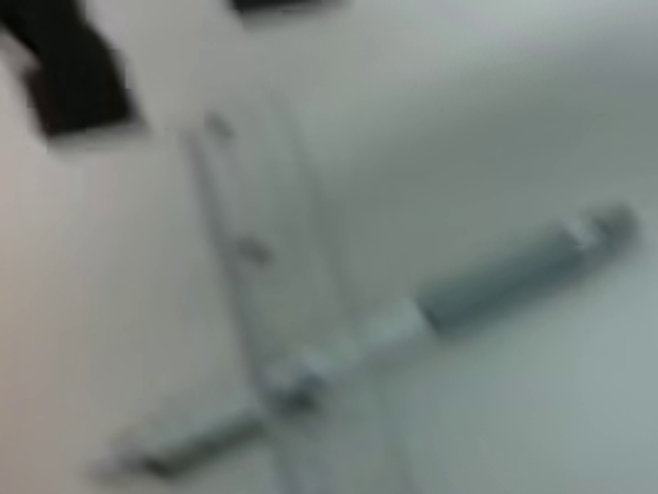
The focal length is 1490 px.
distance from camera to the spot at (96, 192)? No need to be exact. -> 43 centimetres
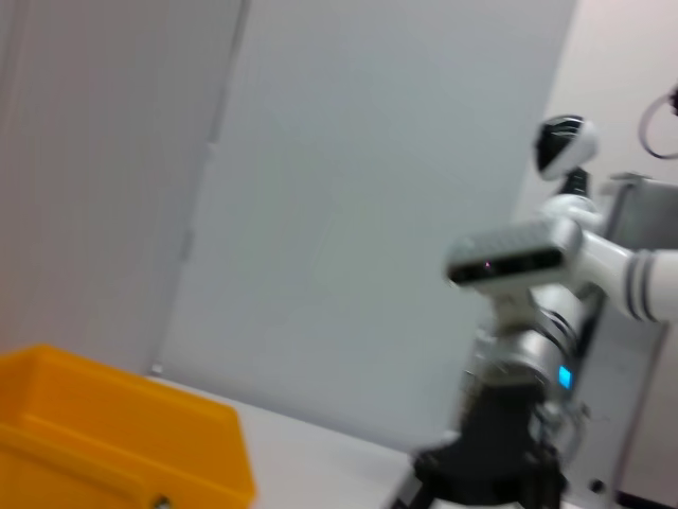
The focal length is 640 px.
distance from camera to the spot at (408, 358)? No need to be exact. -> 82 centimetres
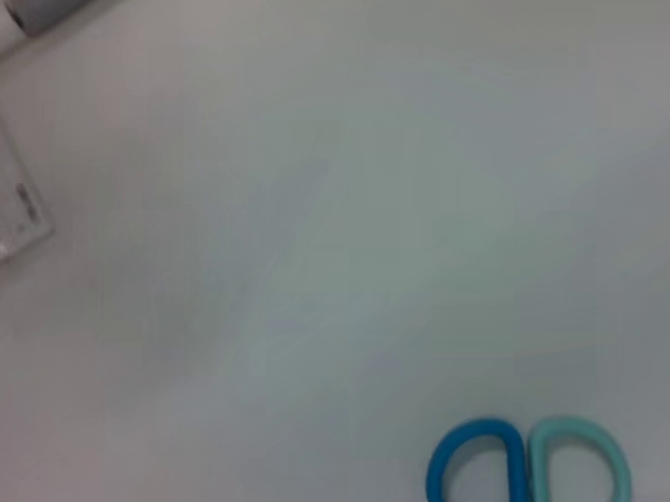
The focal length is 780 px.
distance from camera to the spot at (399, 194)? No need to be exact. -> 23 centimetres
